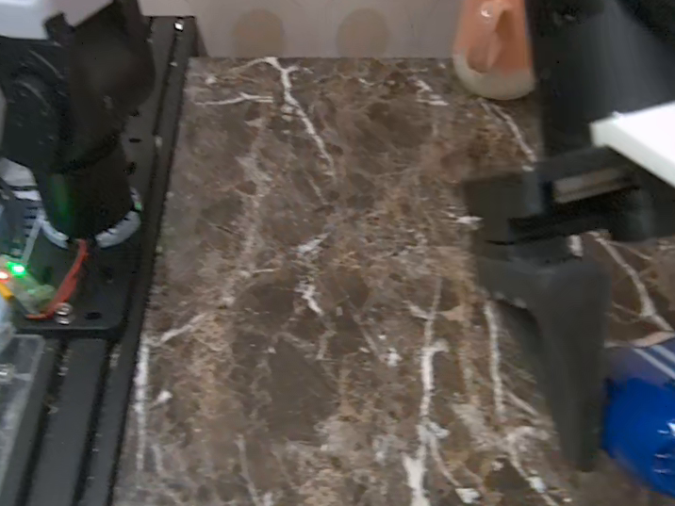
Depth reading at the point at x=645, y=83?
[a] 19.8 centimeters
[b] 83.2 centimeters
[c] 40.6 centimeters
[a] 19.8 centimeters
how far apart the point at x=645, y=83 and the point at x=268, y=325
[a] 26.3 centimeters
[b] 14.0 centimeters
[a] 26.3 centimeters
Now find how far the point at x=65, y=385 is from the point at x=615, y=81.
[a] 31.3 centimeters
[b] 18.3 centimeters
[a] 31.3 centimeters
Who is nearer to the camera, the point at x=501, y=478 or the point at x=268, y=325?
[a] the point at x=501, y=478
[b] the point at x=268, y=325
[a] the point at x=501, y=478
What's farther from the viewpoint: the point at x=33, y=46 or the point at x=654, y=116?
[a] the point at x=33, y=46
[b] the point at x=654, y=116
[a] the point at x=33, y=46
